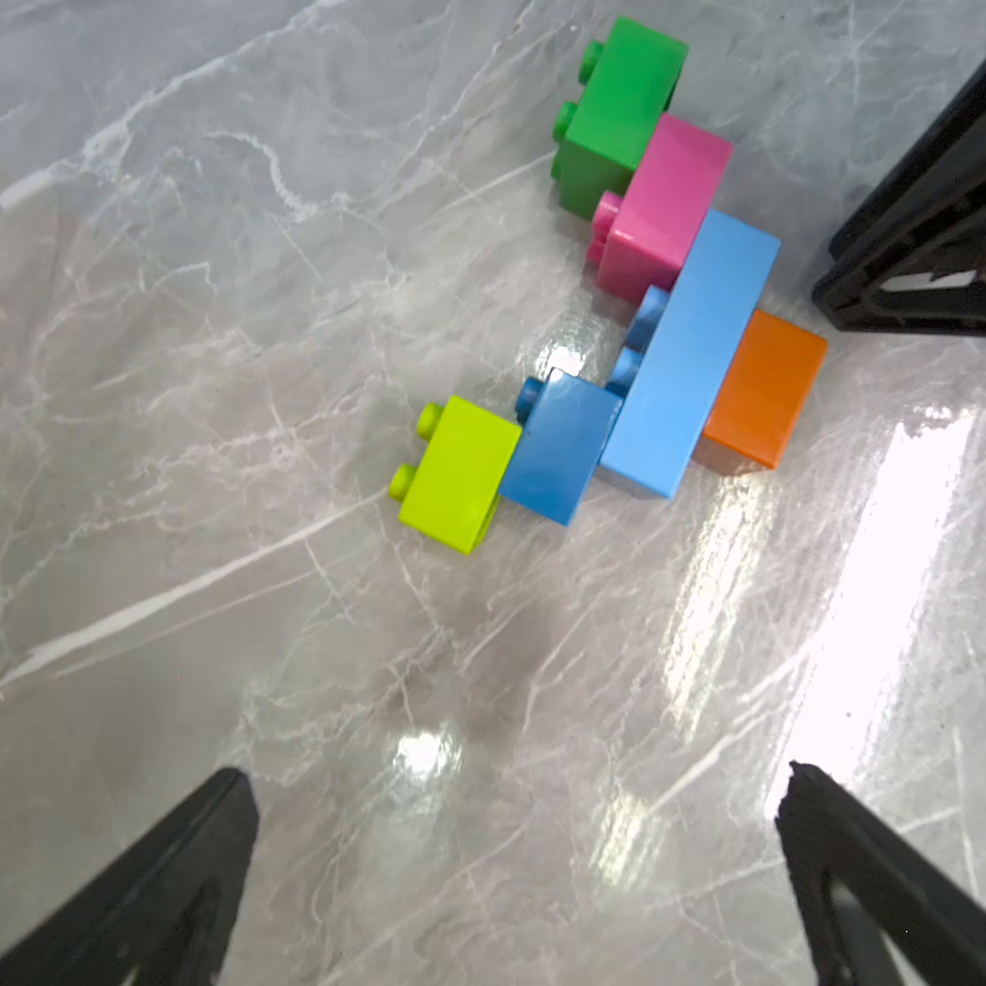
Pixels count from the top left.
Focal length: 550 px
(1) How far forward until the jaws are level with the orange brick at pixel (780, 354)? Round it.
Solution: 7 cm
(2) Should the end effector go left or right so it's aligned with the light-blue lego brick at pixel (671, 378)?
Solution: right
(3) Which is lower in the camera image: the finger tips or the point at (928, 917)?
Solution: the point at (928, 917)
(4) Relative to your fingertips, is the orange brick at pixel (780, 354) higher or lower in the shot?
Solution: higher
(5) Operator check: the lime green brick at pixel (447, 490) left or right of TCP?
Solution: left
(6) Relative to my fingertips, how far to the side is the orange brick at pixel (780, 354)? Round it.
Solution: right by 6 cm
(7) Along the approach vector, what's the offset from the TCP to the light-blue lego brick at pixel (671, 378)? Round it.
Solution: 7 cm
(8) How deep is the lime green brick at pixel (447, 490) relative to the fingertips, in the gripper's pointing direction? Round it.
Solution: 6 cm
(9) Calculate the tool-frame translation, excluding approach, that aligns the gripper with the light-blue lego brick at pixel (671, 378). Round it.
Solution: right by 4 cm and up by 5 cm
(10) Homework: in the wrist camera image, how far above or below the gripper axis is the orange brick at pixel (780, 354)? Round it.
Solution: up by 5 cm
